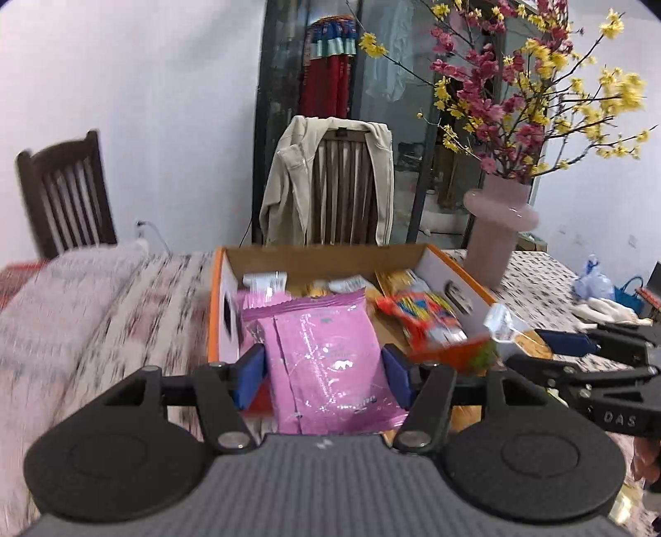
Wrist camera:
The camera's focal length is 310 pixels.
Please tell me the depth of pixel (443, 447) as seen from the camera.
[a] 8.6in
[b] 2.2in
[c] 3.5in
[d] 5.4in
b
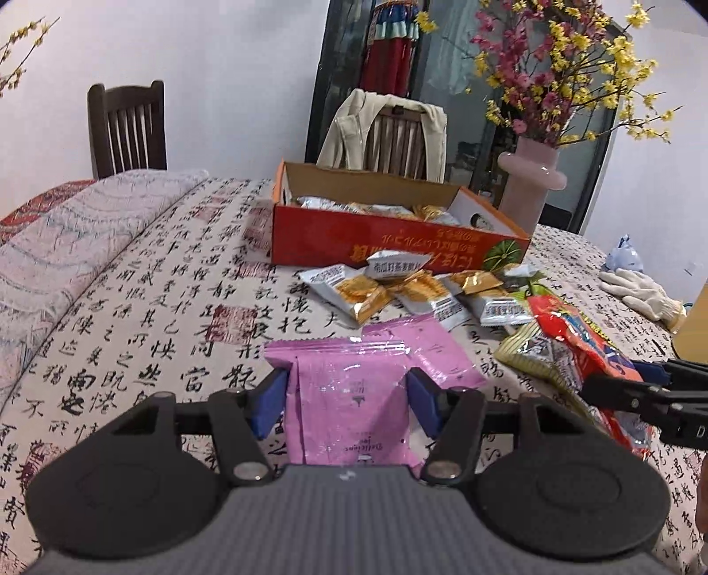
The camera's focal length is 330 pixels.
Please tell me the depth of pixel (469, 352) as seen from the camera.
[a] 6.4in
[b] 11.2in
b
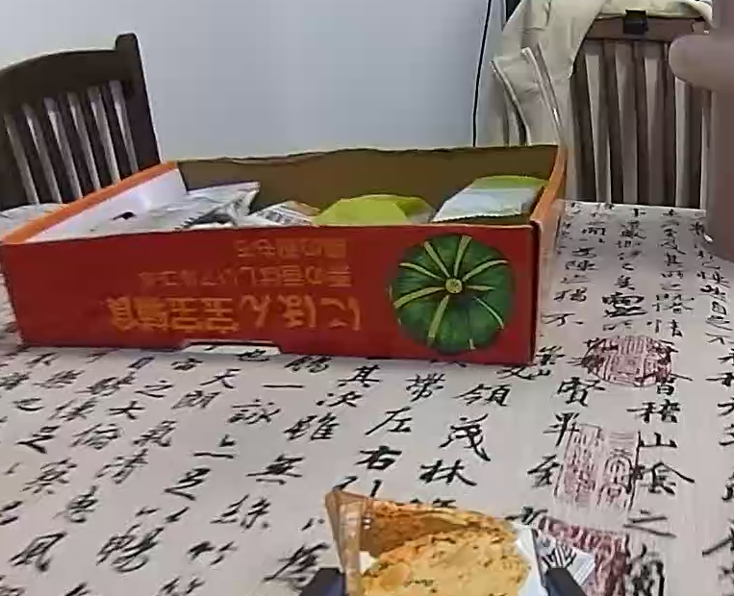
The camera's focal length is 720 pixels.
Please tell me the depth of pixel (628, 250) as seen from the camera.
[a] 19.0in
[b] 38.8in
a
